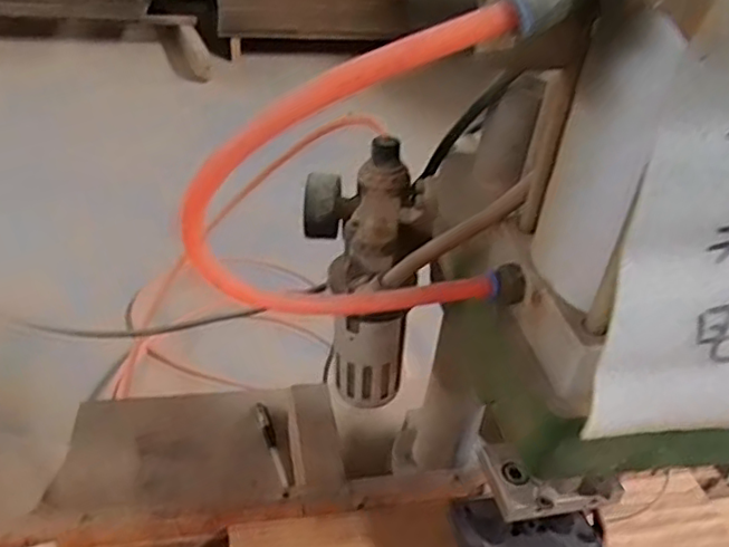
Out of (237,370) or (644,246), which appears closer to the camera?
(644,246)

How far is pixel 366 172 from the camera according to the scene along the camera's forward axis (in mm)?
518

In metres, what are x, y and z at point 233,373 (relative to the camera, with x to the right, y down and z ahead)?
(-0.269, 0.206, 1.417)

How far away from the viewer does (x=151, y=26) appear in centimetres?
260.3

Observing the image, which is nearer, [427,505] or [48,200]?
[427,505]

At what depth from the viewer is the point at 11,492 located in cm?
100.5

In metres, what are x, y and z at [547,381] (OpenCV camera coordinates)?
(0.088, 0.052, 0.332)

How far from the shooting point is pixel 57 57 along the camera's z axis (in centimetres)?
253.9

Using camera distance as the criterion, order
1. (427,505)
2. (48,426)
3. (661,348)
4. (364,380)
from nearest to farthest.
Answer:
(661,348) → (364,380) → (427,505) → (48,426)

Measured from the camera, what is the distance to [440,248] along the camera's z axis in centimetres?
39.5

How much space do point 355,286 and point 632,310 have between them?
0.197 metres

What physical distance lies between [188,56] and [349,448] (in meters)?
2.069

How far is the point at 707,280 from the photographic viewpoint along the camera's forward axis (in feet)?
0.912

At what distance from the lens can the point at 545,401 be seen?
32.9 cm

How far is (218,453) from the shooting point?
73.9 centimetres

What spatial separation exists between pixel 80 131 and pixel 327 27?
0.939 meters

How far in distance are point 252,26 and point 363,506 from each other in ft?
7.382

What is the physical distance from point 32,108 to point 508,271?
96.66 inches

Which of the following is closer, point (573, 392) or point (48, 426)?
point (573, 392)

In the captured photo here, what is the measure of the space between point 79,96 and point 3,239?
1061 mm

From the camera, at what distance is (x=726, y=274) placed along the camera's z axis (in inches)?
10.95

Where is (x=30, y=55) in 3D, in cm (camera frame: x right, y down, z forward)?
(-121.2, -79.2, 249.5)

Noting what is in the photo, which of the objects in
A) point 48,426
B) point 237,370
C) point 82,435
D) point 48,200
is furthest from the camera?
point 48,200
